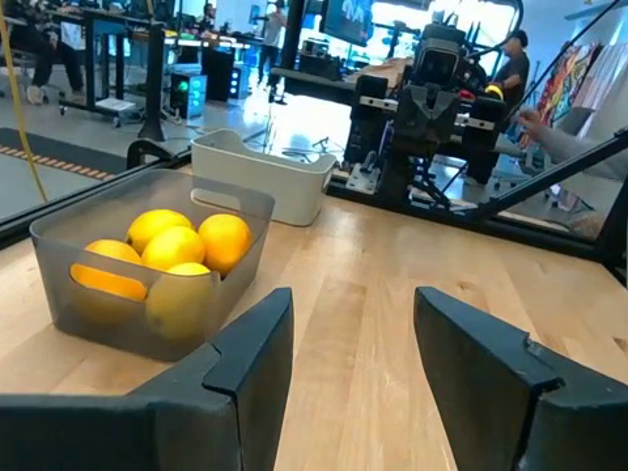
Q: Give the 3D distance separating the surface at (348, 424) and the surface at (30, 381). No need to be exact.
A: 21 cm
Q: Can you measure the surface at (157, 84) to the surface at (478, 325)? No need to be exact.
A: 405 cm
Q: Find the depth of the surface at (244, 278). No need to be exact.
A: 38 cm
